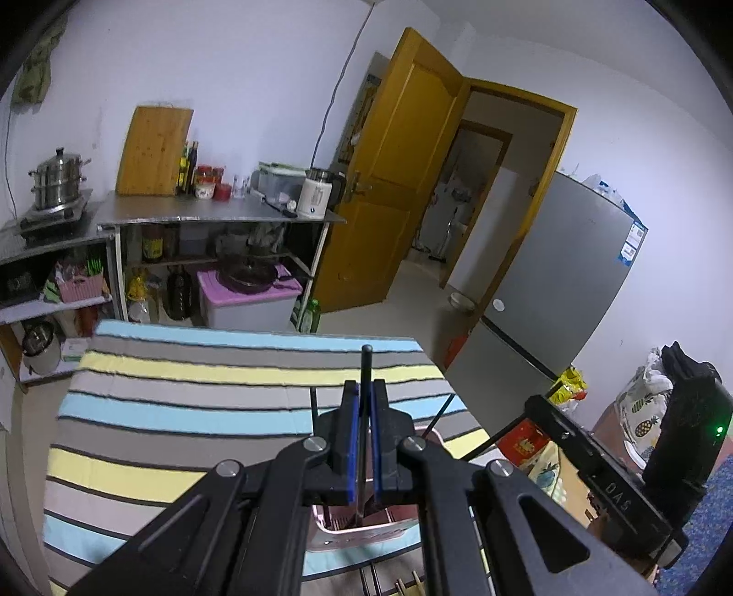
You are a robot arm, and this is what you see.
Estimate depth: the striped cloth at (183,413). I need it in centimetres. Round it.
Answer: The striped cloth at (183,413) is at a depth of 33cm.
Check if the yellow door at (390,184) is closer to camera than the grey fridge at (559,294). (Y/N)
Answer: N
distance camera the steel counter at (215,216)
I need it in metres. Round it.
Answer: The steel counter at (215,216) lies at roughly 0.95m from the camera.
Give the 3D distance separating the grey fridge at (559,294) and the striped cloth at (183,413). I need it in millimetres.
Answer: The grey fridge at (559,294) and the striped cloth at (183,413) are 1270mm apart.
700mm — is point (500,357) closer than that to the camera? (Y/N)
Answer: N
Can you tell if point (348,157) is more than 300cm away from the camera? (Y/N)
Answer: N
